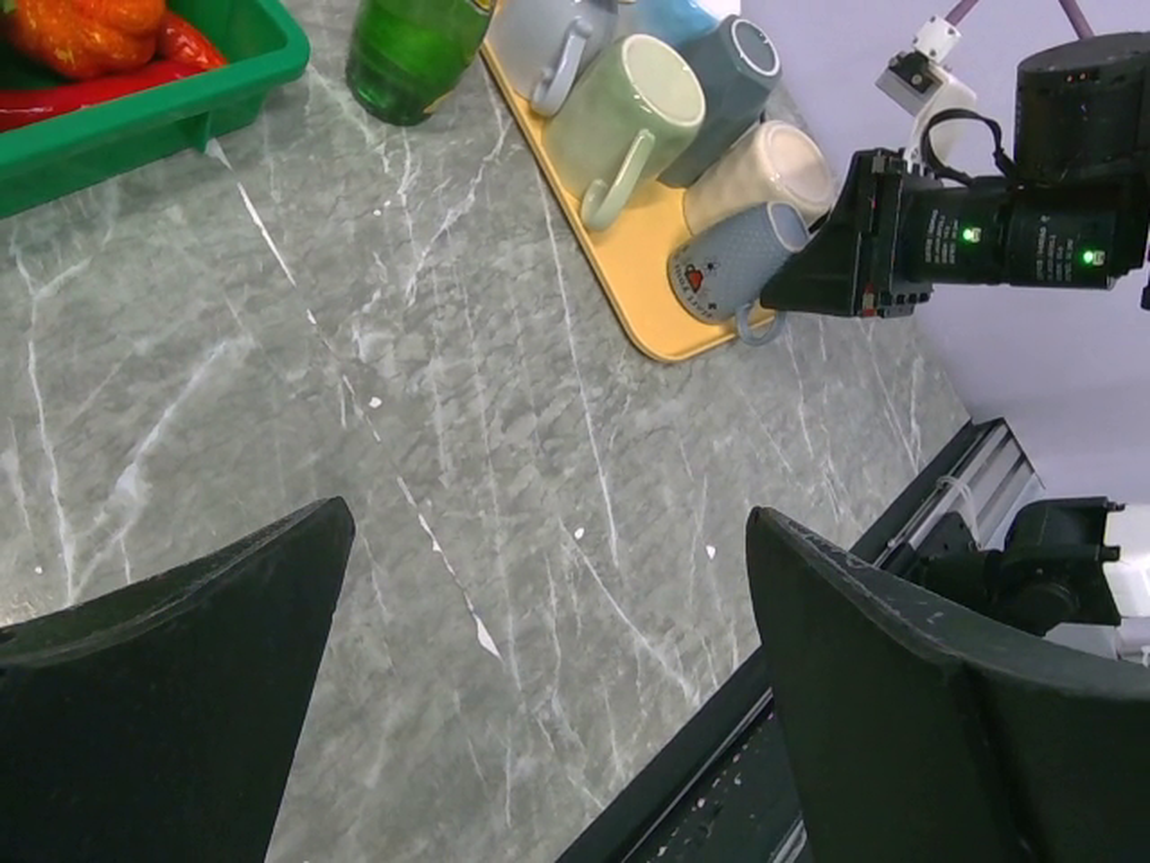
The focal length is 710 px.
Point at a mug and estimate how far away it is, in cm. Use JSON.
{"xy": [633, 112], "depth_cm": 44.8}
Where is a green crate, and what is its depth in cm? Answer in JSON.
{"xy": [58, 157], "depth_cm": 28.0}
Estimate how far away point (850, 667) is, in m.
0.092
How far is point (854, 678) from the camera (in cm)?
9.1
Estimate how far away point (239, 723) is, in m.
0.103
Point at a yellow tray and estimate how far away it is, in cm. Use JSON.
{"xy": [629, 256], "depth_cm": 52.5}
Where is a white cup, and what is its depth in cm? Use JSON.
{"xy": [773, 162], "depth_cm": 51.1}
